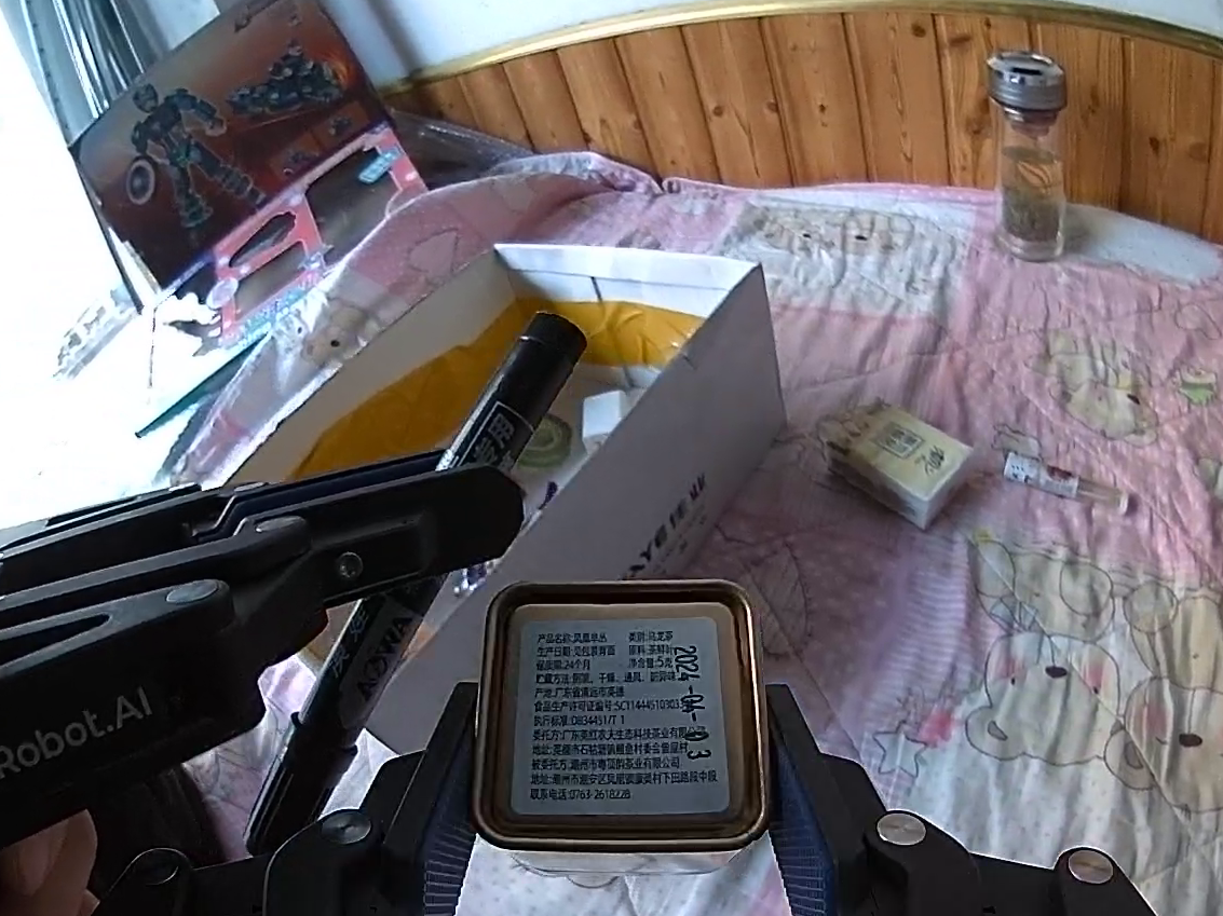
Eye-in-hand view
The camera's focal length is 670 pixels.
> Jaw opening for the small square tin? Reply in plain English.
Approximately 47 mm.
> Please identify which of the small square tin and the thin vial is nearest the camera. Reply in plain English.
the small square tin
> How far away does the toy box sit from the point where this was shot? Reply in plain English.
The toy box sits about 735 mm away.
